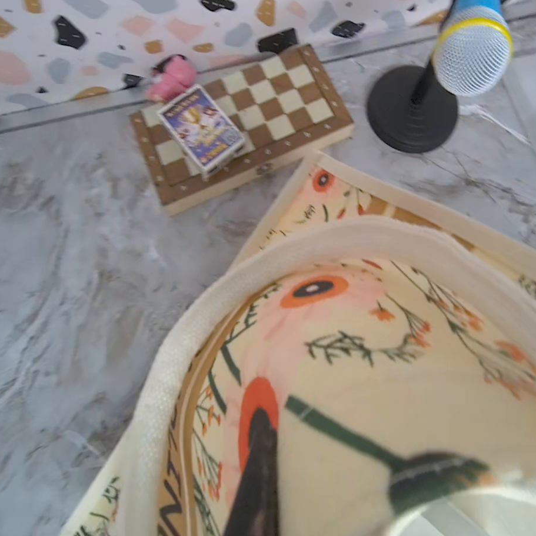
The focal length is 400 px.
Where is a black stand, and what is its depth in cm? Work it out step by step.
Location: (410, 106)
Edges: (385, 72), (437, 146)
Span in the image = √((437 - 385)² + (146 - 72)²) = 90 px
Physical span ≈ 11.2 cm
Distance = focal length × physical span / span in the image = 400 × 11.2 / 90 = 49.8 cm
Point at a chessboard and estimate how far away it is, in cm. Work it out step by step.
Location: (281, 102)
Edges: (220, 78), (262, 174)
Span in the image = √((262 - 220)² + (174 - 78)²) = 105 px
Physical span ≈ 12.4 cm
Distance = focal length × physical span / span in the image = 400 × 12.4 / 105 = 47.2 cm
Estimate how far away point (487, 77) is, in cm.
28.4
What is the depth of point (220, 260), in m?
0.442
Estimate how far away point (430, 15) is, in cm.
56.3
